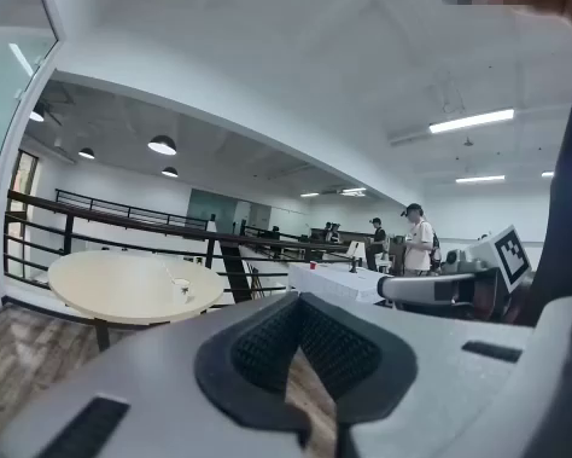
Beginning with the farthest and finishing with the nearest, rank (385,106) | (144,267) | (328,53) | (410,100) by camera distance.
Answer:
(385,106)
(410,100)
(328,53)
(144,267)

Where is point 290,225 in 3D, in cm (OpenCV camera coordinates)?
(16.6, -14.2, 729.5)

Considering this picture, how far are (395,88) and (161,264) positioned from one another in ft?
12.215

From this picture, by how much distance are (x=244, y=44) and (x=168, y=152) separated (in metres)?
2.238

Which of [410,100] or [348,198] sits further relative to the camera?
[348,198]

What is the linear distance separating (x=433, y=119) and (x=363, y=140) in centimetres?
149.1

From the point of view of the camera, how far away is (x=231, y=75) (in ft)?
5.326

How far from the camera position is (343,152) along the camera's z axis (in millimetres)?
2666

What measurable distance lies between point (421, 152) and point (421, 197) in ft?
6.255

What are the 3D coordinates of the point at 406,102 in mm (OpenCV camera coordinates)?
(2061, -2154, 2292)

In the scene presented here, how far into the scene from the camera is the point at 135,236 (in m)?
5.777

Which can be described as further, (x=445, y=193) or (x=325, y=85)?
(x=445, y=193)

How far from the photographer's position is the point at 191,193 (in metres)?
6.349

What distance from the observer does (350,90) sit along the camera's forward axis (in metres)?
2.376

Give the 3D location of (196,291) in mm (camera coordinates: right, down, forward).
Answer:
(-476, 338, 913)

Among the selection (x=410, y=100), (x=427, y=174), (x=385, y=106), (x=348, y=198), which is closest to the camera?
(x=410, y=100)

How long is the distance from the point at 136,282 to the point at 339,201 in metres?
6.941

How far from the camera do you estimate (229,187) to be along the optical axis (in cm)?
683.9

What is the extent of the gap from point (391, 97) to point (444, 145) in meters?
2.020

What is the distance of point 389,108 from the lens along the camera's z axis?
2.561m

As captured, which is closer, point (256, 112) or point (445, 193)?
point (256, 112)

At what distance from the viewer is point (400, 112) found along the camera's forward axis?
2.598 m

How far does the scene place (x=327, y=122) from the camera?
2.471 meters
